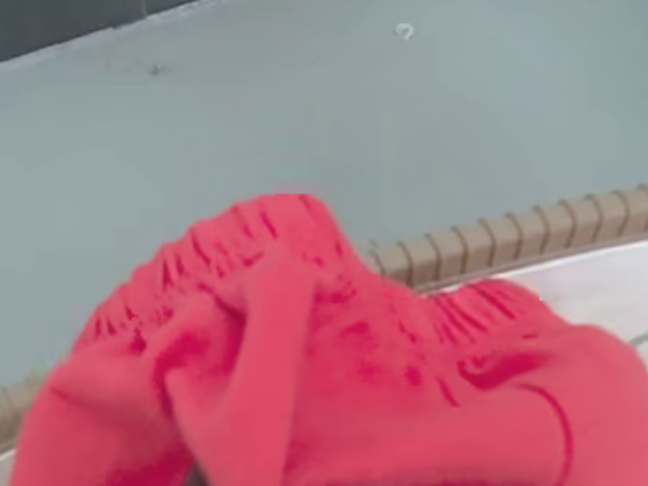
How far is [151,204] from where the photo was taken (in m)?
0.39

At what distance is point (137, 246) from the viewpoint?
376mm

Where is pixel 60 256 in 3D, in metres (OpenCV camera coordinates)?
(-0.120, 0.006, 0.372)

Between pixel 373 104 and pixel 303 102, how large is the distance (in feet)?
0.12

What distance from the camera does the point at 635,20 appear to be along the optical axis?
0.48 meters

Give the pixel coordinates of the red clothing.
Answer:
(408, 466)

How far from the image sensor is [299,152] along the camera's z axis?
0.41m

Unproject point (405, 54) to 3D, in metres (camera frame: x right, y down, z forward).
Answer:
(0.043, -0.099, 0.455)

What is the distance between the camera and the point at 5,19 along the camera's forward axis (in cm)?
41.3

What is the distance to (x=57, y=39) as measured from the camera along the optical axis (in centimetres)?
43.5

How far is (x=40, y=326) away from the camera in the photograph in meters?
0.35

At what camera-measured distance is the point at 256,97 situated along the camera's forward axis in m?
0.43
